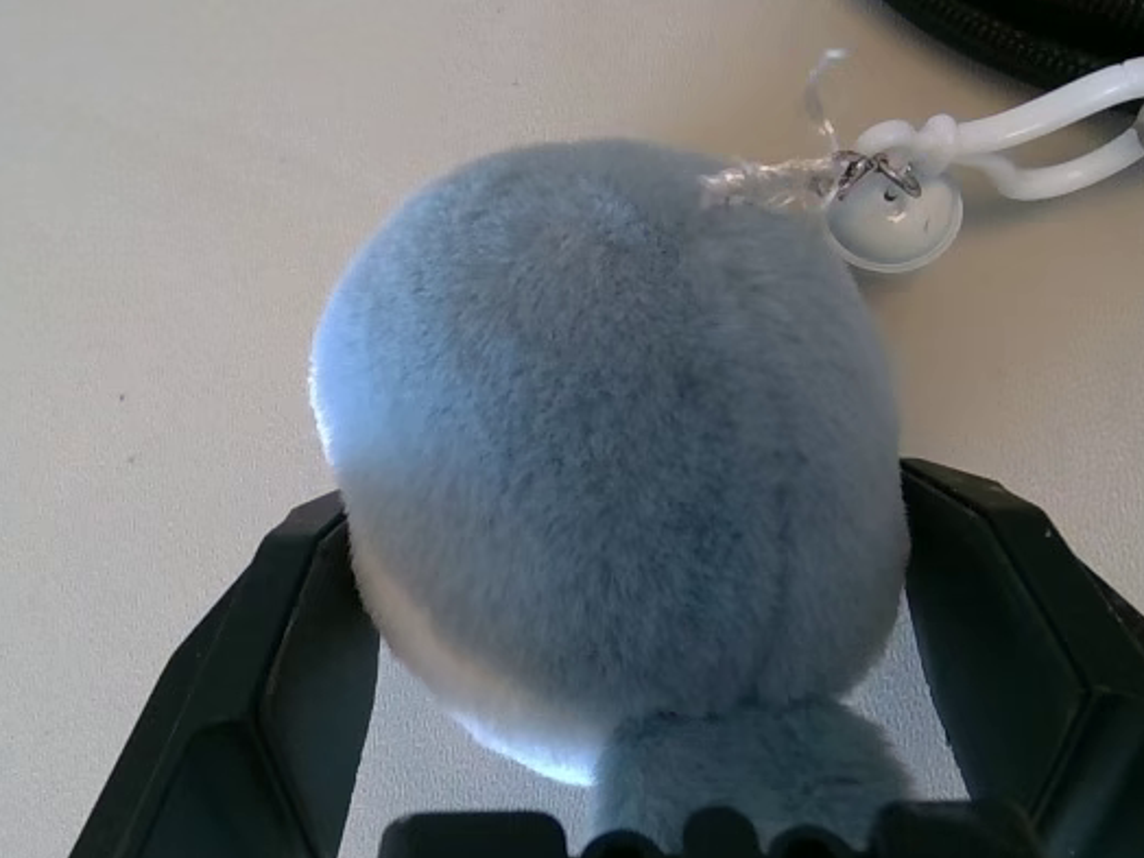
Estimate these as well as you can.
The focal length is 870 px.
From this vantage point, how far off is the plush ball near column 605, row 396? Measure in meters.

Somewhere near 0.093 meters.

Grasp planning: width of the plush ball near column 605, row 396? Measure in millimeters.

That'd be about 65 millimeters.

